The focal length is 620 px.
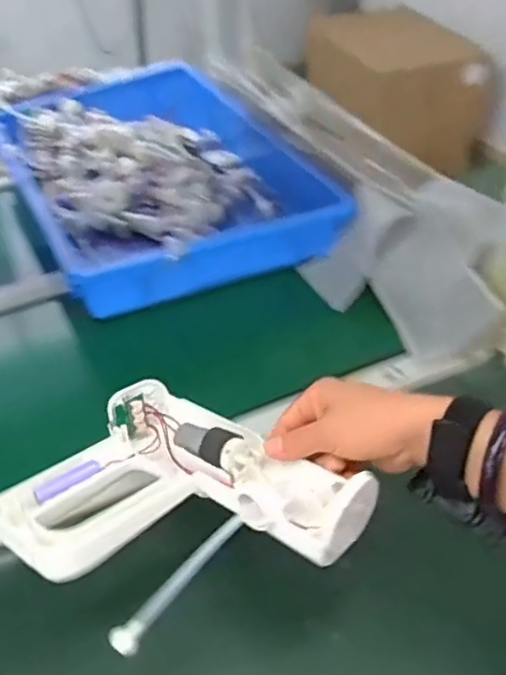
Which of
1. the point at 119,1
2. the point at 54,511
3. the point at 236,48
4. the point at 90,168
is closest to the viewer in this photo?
the point at 54,511

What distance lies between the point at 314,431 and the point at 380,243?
402mm

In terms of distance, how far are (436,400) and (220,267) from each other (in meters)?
0.41

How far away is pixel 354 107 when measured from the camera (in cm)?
230.6

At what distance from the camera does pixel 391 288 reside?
0.76 metres

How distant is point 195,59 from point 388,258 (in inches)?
84.74

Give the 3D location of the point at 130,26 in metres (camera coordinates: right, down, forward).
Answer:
(-0.489, -1.207, 2.552)

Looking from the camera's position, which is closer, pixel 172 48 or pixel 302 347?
pixel 302 347

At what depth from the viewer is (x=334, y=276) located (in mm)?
794

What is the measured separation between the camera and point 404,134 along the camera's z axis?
2166mm

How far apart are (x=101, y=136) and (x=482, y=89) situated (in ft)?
4.75

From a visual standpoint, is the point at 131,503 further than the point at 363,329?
No

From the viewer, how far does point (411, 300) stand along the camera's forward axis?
0.75 m

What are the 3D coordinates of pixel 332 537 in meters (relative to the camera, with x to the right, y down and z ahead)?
(0.048, 0.122, 0.374)

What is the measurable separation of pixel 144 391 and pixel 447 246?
1.292 ft

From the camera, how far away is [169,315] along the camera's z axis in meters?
0.79

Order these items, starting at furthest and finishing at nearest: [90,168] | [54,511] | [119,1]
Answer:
[119,1]
[90,168]
[54,511]

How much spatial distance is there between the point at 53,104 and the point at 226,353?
1.927 feet

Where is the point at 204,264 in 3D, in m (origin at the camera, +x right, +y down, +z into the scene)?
(-0.060, -0.086, 0.765)

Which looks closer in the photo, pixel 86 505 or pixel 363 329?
pixel 86 505

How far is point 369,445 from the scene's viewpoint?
1.354ft

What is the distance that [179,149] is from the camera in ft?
3.28

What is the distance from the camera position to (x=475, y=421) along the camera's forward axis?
40.0 cm
